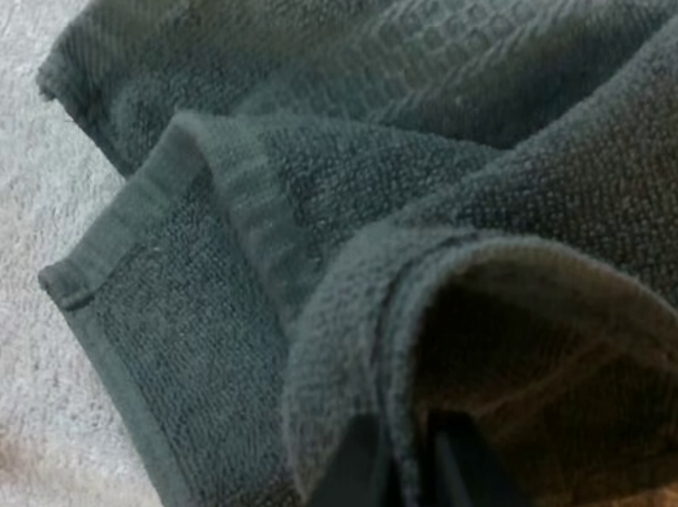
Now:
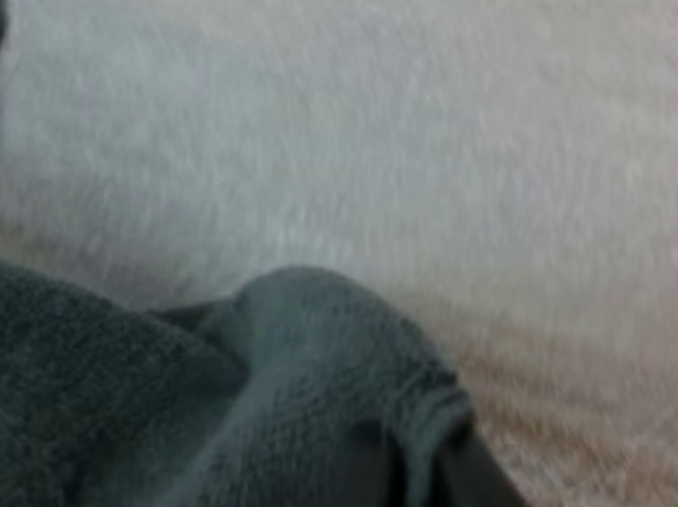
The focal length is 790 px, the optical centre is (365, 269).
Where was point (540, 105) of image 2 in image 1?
out of view
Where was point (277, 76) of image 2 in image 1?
out of view
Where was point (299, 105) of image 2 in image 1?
out of view
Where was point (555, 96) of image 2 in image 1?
out of view
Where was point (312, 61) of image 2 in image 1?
out of view
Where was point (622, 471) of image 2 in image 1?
out of view
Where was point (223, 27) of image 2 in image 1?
out of view
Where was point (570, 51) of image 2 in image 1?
out of view
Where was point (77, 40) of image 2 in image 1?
out of view
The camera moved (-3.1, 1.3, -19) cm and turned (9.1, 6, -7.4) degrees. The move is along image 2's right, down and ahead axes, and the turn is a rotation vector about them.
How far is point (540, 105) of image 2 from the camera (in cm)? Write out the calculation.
Match in image 1: out of view, so can't triangulate
Depth: about 44.5 cm
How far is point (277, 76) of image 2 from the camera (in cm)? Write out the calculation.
Match in image 1: out of view, so can't triangulate
Depth: about 45.9 cm
